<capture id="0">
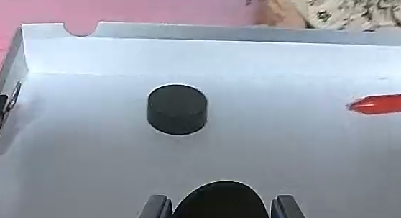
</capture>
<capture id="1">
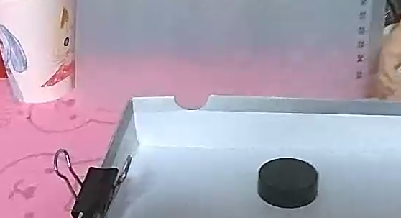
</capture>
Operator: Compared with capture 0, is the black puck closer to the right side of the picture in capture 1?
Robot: yes
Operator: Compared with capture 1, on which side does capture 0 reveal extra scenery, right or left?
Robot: right
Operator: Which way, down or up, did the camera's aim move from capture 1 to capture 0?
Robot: down
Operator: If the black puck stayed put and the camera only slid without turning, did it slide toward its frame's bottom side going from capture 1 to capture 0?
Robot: yes
